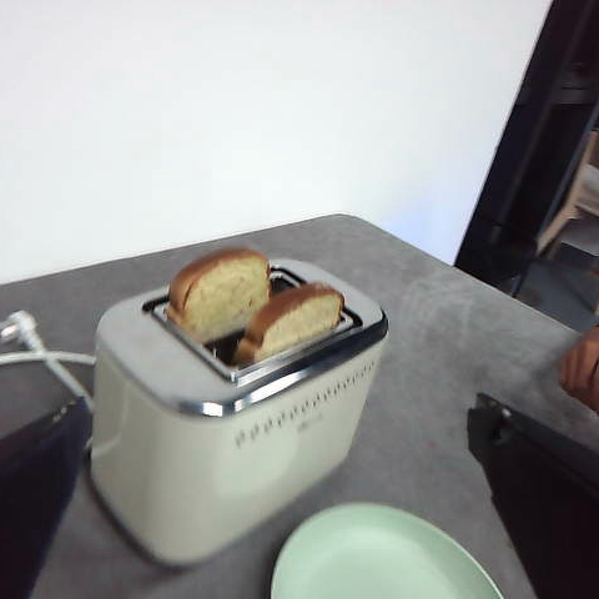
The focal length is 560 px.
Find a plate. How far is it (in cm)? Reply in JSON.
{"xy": [356, 549], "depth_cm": 50.3}
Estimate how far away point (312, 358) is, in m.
0.45
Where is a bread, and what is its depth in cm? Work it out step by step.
Location: (220, 290)
Edges: (206, 255), (232, 330)
Apparent span = sqrt((232 - 206)^2 + (330 - 255)^2) = 79 px
Physical span: about 6.6 cm
Distance from the camera = focal length * physical span / apparent span = 560 * 6.6 / 79 = 46.8 cm
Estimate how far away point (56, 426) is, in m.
0.11
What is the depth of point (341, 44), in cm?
98.8
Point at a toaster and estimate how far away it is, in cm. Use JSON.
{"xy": [206, 443], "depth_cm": 39.4}
